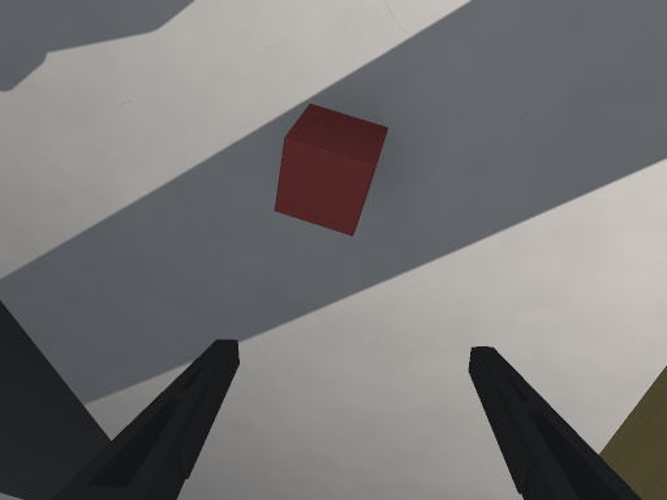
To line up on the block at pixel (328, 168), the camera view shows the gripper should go up.
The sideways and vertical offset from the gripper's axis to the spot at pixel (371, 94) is 0.3 inches right and 2.7 inches up.
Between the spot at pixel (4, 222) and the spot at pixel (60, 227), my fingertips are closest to the spot at pixel (60, 227).
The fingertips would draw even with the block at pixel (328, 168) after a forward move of 4.7 inches.
